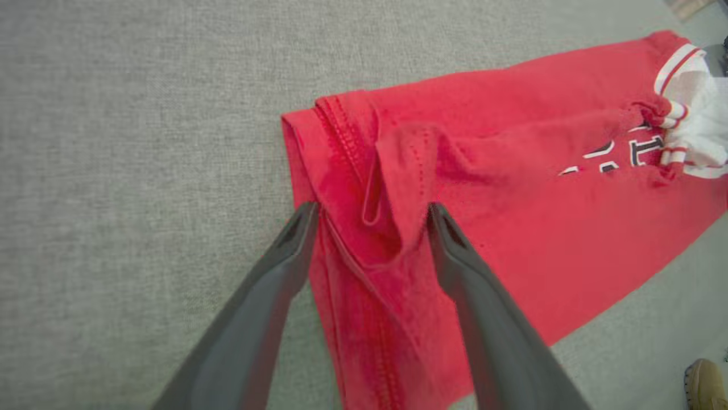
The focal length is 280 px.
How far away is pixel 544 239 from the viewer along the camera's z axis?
0.158 m

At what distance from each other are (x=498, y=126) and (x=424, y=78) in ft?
0.166

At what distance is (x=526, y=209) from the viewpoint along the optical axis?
0.158m

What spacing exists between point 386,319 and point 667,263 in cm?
23.6

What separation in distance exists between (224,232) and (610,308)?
22.4cm

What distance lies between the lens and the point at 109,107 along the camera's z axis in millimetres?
99

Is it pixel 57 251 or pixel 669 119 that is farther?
pixel 669 119

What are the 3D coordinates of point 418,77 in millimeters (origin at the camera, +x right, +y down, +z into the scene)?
(30, -65, 149)

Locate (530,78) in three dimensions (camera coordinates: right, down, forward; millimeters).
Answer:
(105, -74, 171)

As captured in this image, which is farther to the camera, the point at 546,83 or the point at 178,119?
the point at 546,83

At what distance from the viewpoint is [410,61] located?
151 millimetres

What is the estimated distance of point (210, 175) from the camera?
0.105m

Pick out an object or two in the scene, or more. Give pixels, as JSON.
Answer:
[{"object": "brown shoe", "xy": [706, 385]}, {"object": "rumpled red hem", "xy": [376, 188]}]

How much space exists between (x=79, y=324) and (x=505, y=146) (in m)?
0.189

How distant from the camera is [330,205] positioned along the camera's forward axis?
11.5cm

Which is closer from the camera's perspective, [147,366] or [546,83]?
[147,366]

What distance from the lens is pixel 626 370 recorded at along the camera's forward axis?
0.166 m

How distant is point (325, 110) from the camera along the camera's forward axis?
4.77 inches
